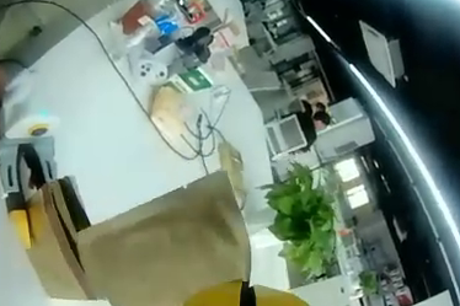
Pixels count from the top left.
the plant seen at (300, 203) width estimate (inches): 7.9
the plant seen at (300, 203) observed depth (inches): 31.4
